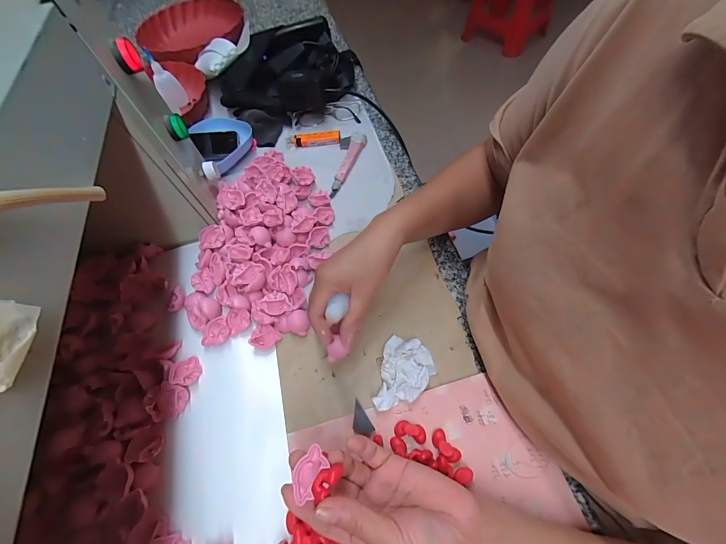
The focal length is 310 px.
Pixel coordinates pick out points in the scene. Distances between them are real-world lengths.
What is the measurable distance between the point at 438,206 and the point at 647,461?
26.0 cm

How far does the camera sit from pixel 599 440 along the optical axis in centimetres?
20.8

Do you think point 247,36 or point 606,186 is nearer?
point 606,186

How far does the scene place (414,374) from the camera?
0.33 m

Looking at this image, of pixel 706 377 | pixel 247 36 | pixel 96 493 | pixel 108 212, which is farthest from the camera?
pixel 247 36

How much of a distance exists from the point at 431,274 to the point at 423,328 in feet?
0.24

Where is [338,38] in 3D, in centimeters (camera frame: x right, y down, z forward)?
(-5.7, -54.7, 72.2)

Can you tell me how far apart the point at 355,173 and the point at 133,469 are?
0.45 m

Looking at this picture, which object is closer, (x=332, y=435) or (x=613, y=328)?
(x=613, y=328)

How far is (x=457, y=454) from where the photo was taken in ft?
0.99

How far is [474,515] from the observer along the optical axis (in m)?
0.23

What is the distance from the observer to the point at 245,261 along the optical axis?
38.1 cm

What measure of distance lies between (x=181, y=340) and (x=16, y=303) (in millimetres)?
246

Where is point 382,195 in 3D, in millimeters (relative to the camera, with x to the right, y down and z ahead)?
(30, -120, 478)

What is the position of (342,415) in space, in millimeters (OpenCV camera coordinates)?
(-21, 153, 330)

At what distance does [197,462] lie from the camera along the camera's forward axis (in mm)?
320

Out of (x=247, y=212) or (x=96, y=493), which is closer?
(x=96, y=493)

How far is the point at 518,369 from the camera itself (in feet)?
0.94

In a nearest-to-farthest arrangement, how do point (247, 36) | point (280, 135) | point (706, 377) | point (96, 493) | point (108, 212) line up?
point (706, 377), point (96, 493), point (108, 212), point (280, 135), point (247, 36)

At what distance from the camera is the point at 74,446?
0.957 feet

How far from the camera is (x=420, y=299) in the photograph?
388mm

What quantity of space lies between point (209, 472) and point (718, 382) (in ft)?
1.33

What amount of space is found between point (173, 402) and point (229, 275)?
5.88 inches
